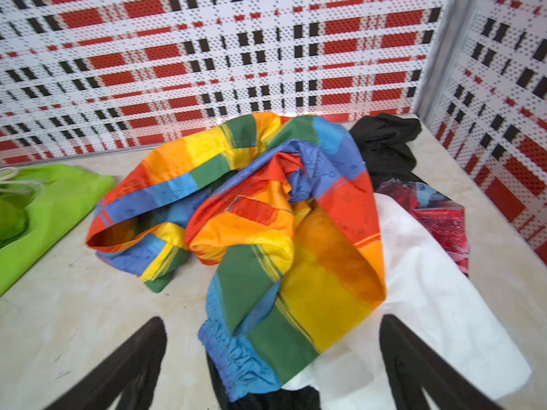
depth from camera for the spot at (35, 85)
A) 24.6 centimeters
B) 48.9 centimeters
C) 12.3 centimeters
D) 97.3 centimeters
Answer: B)
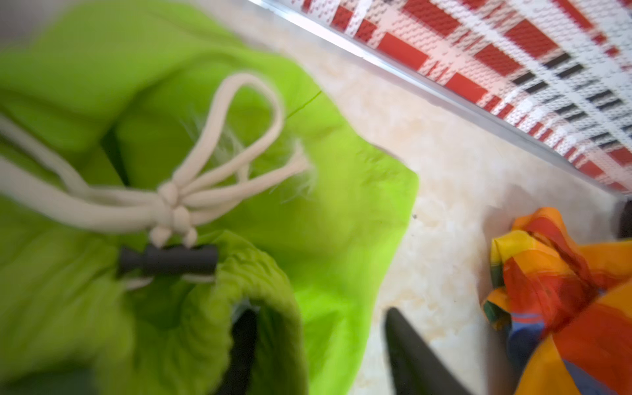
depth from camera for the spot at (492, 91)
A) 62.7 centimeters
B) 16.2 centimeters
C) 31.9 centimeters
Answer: C)
